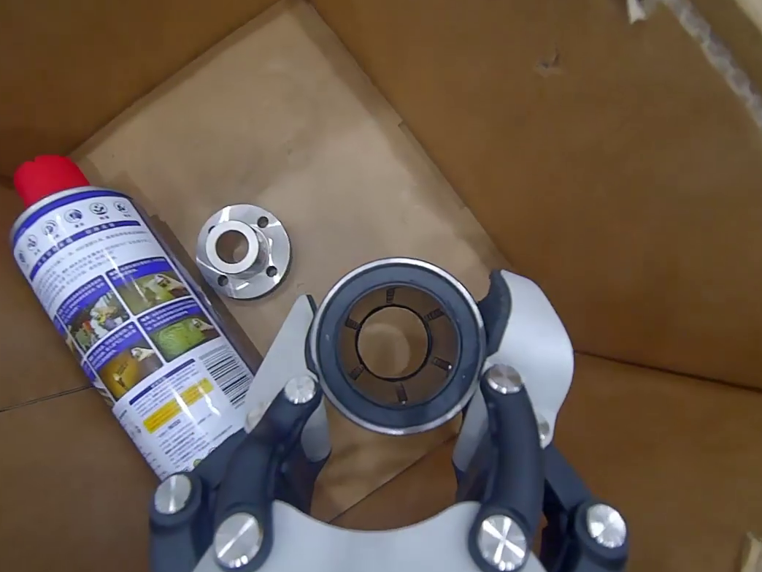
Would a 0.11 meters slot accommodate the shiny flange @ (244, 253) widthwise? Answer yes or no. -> yes
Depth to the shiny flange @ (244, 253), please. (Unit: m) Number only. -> 0.210
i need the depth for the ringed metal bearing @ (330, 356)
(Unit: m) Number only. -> 0.100
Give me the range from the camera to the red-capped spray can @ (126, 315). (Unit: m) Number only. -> 0.148
